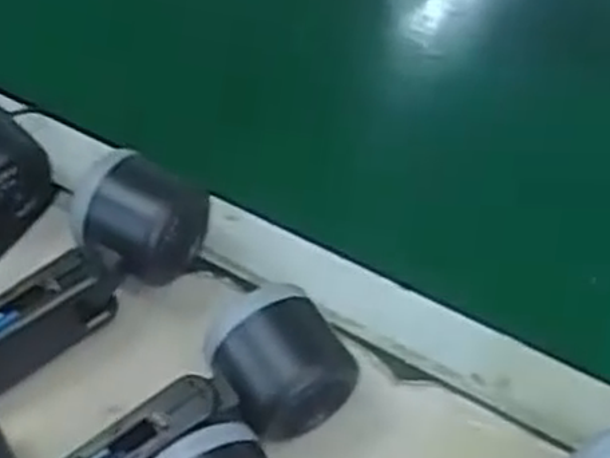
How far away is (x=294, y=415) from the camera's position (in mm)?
433

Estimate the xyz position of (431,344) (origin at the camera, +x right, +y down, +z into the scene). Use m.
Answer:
(0.062, 0.058, 0.494)

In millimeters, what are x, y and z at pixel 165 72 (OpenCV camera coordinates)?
(-118, -132, 818)

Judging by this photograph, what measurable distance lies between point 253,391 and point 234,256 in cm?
11.6

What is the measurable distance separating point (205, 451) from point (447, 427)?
0.126 meters

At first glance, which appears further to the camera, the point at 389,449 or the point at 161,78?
the point at 161,78

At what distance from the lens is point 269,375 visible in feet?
1.398

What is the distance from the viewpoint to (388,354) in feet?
1.601

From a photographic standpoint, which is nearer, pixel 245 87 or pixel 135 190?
pixel 135 190

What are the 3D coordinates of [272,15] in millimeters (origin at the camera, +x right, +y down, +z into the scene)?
(-28, -176, 815)

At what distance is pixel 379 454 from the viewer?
466mm

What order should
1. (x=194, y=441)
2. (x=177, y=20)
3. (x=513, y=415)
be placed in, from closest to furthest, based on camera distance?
(x=194, y=441), (x=513, y=415), (x=177, y=20)

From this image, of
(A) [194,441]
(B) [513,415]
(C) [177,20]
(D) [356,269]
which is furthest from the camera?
(C) [177,20]

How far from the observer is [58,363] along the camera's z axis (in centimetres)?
47.3

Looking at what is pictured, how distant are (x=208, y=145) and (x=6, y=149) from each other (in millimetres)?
349

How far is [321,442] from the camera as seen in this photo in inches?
18.33

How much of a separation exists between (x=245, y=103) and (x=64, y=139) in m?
0.289

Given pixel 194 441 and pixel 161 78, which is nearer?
pixel 194 441

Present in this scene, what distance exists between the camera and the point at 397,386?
481mm

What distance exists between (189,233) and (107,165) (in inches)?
2.21

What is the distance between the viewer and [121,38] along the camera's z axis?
802 mm

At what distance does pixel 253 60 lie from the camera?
0.827 meters

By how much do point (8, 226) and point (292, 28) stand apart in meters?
0.381
